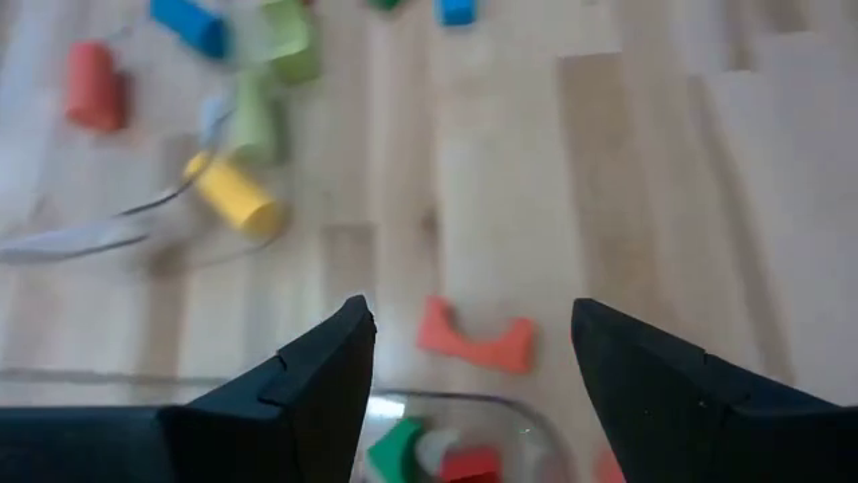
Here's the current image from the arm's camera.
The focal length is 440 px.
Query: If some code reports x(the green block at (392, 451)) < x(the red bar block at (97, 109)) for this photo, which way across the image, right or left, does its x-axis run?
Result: left
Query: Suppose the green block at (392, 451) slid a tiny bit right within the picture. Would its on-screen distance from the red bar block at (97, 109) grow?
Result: yes
